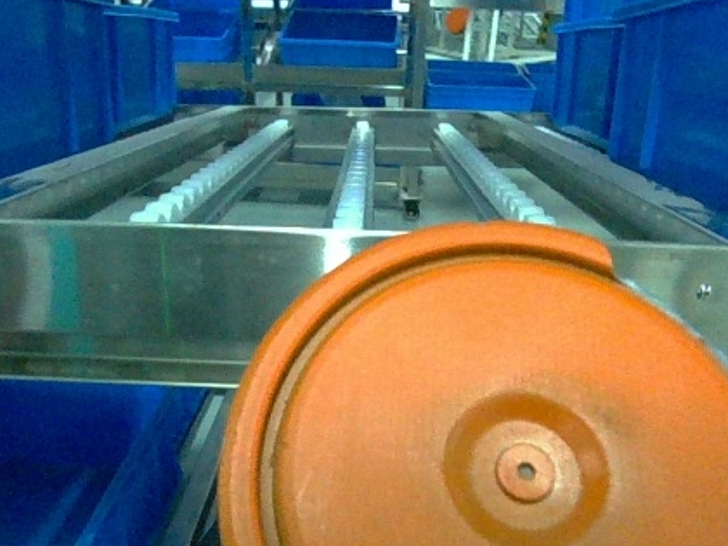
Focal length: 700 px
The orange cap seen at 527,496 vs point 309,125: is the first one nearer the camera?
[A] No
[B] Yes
B
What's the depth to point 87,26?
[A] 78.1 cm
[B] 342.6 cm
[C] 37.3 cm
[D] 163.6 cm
A
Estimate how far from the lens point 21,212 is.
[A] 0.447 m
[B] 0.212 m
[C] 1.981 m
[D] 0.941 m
A
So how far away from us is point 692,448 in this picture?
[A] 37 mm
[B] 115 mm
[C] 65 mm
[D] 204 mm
C
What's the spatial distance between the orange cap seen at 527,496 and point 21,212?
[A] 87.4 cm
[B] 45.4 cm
B
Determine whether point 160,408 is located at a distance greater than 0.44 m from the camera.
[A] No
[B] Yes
B
